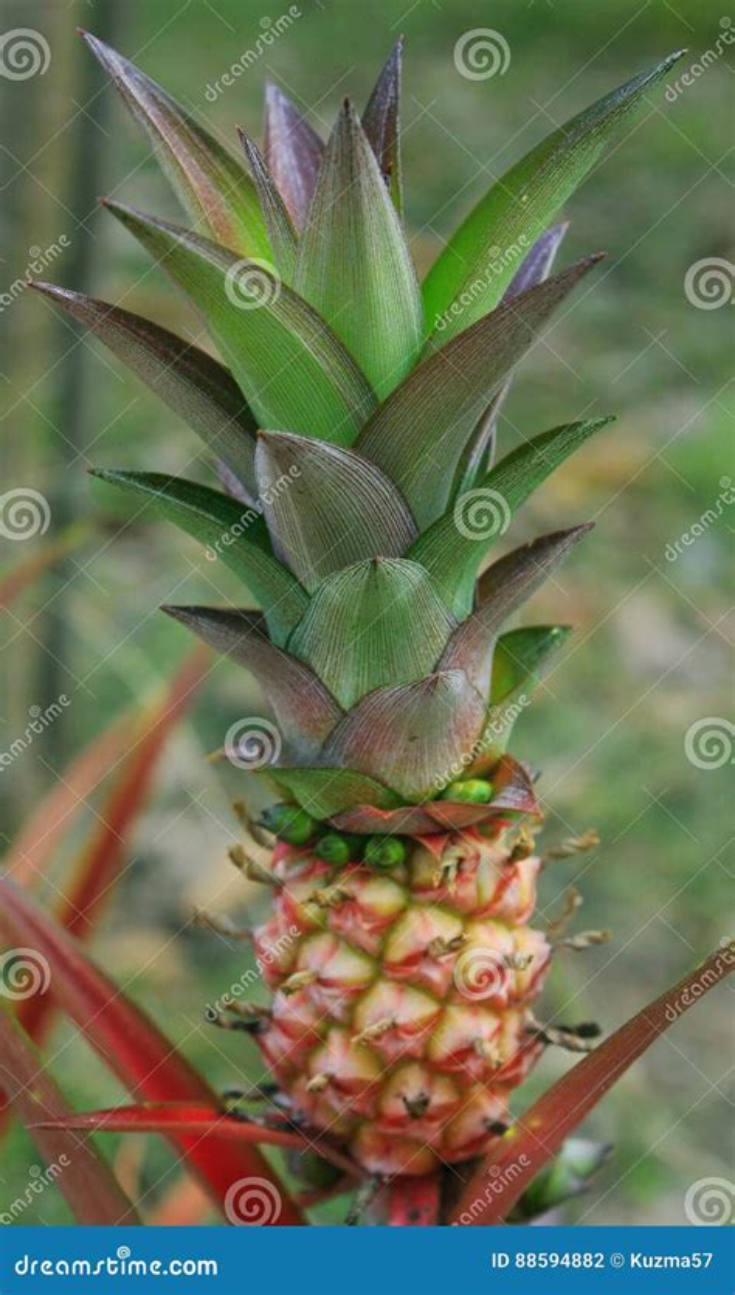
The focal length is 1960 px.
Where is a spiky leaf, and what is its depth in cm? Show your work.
Location: (360, 261)
Edge pixels: (345, 106), (385, 394)
Span in pixels = sqrt((385 - 345)^2 + (394 - 106)^2) = 291 px
Physical span: about 6.2 cm
Depth = focal length * physical span / span in pixels = 1960 * 6.2 / 291 = 41.8 cm
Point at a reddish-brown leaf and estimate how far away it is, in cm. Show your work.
Location: (194, 1123)
Edge pixels: (45, 1120), (355, 1167)
Span in pixels = sqrt((355 - 45)^2 + (1167 - 1120)^2) = 314 px
Physical span: about 7.2 cm
Depth = focal length * physical span / span in pixels = 1960 * 7.2 / 314 = 44.9 cm
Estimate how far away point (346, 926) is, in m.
0.45
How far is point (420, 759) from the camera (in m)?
0.45
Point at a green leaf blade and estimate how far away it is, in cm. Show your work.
Location: (523, 210)
Edge pixels: (427, 334), (672, 55)
Span in pixels = sqrt((672 - 427)^2 + (334 - 55)^2) = 371 px
Physical span: about 8.0 cm
Depth = focal length * physical span / span in pixels = 1960 * 8.0 / 371 = 42.3 cm
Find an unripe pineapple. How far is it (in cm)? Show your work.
Location: (372, 588)
Edge pixels: (341, 115), (427, 1170)
Span in pixels = sqrt((427 - 341)^2 + (1170 - 115)^2) = 1058 px
Physical span: about 24.0 cm
Depth = focal length * physical span / span in pixels = 1960 * 24.0 / 1058 = 44.5 cm
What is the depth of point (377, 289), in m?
0.42
